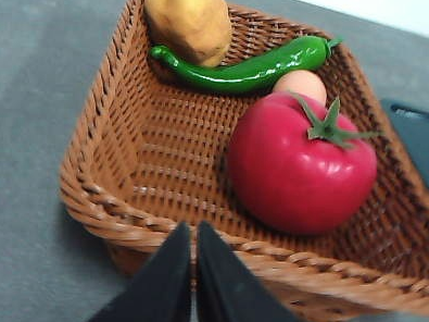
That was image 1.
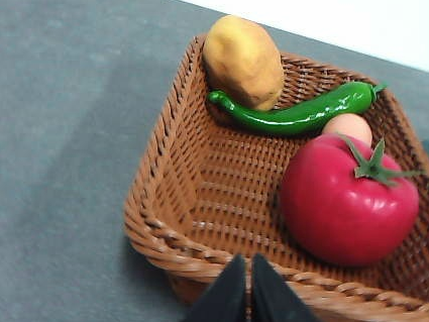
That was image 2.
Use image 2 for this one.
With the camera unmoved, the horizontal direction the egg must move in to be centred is left.
